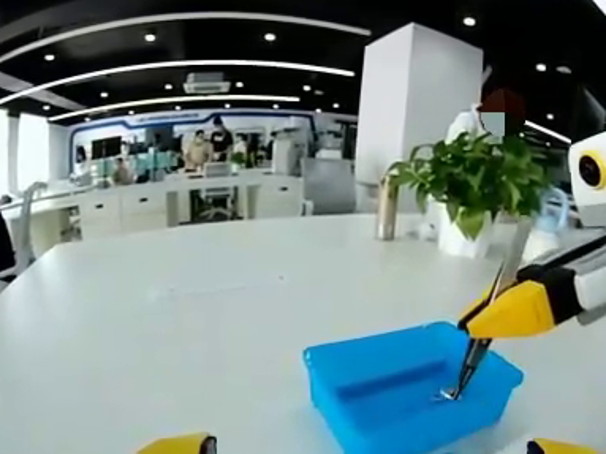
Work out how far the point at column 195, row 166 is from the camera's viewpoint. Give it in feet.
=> 15.9 ft
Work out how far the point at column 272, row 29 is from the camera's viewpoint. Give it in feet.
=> 11.8 ft
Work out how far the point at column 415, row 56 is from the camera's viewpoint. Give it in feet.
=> 9.1 ft
